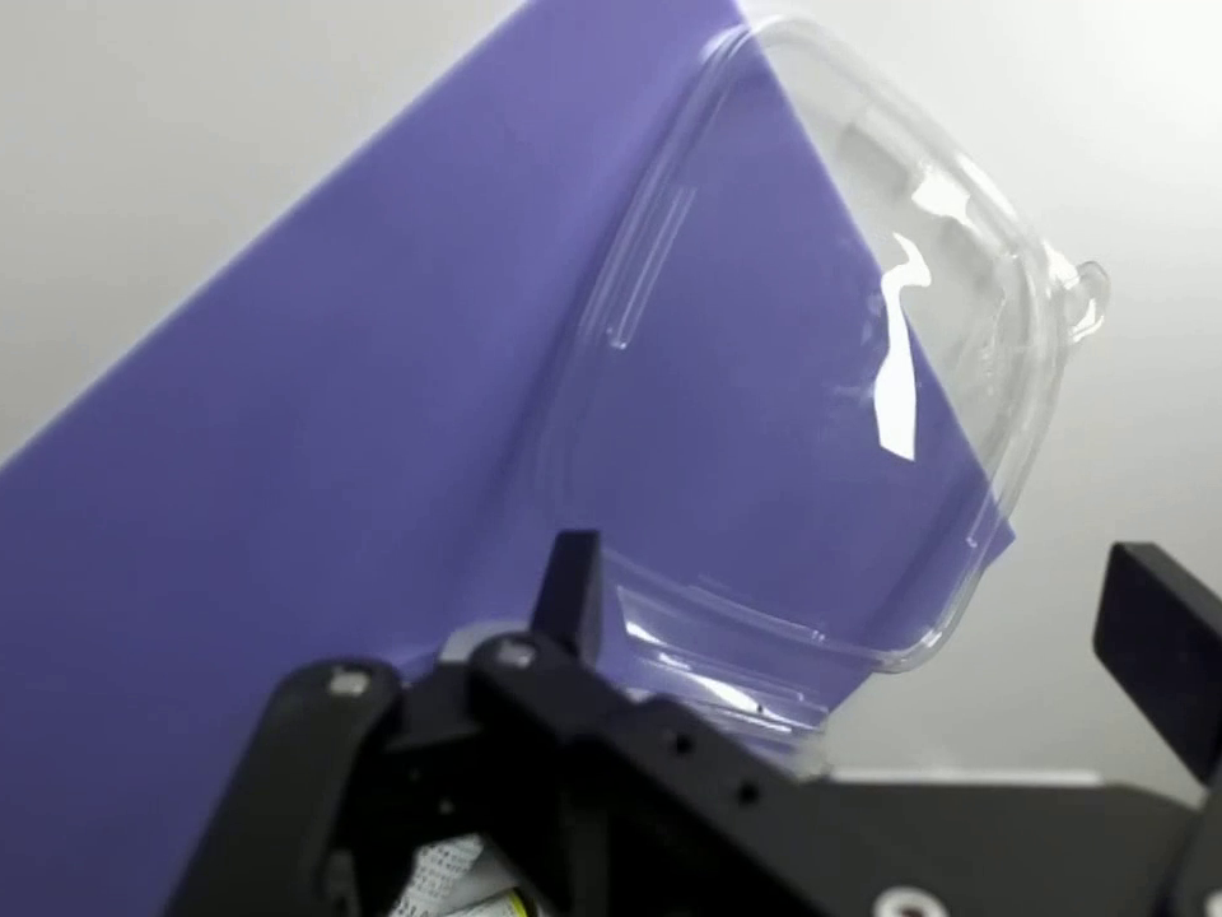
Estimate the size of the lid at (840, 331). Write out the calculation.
Actual span: about 17.9 cm
Edge pixels: (669, 667), (941, 136)
Apparent span = sqrt((941 - 669)^2 + (667 - 136)^2) = 597 px
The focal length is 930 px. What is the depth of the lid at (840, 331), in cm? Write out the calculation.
Distance from the camera = focal length * actual span / apparent span = 930 * 17.9 / 597 = 27.9 cm
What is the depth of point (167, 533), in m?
0.207
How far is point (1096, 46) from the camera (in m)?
0.268
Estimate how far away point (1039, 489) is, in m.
0.355
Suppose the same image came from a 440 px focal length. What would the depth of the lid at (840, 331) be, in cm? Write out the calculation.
Distance from the camera = focal length * actual span / apparent span = 440 * 17.9 / 597 = 13.2 cm
